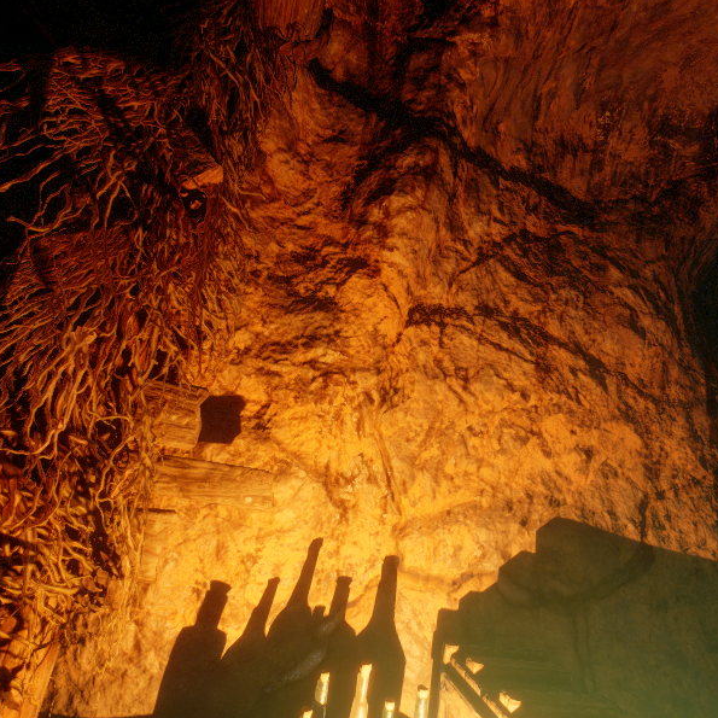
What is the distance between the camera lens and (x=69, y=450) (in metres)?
1.13

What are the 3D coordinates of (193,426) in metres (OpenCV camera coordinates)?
(-0.68, 0.28, 1.58)

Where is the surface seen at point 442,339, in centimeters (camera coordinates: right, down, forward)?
(50, -11, 232)

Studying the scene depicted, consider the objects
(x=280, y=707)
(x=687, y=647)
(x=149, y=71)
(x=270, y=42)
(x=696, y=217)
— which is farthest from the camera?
(x=696, y=217)

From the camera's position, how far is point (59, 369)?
1031mm

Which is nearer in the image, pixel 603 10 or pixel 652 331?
pixel 603 10

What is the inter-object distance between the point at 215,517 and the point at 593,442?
2.32 m

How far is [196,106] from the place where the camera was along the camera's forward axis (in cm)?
143

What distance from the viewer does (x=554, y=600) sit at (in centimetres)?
235

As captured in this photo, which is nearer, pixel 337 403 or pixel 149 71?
pixel 149 71

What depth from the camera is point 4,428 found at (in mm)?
1064

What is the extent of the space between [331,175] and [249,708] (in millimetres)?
2807

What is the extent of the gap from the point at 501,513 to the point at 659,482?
1.16 m

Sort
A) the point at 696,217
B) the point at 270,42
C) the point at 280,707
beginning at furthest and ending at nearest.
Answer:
the point at 696,217 > the point at 280,707 > the point at 270,42

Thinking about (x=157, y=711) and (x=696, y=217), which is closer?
(x=157, y=711)

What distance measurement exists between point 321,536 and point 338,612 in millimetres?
494

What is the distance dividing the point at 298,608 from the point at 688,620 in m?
2.41

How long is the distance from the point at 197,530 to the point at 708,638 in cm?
310

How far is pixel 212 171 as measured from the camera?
1375 millimetres

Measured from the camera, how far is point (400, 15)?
1999 millimetres

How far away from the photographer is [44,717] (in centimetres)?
172

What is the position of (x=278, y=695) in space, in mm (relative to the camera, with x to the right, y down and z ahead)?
(-433, 1801, 2048)

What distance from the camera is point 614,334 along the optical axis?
260 cm
